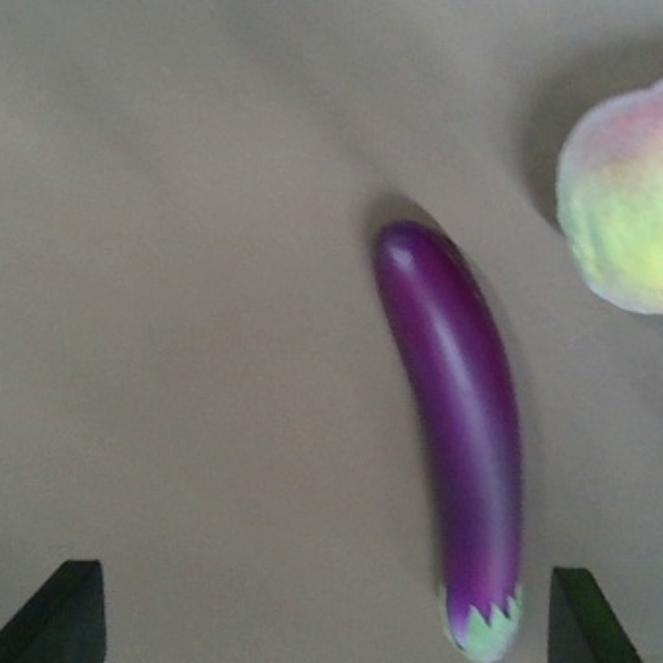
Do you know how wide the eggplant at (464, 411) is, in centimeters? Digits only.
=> 4.1
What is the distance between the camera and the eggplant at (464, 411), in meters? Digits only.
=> 0.300
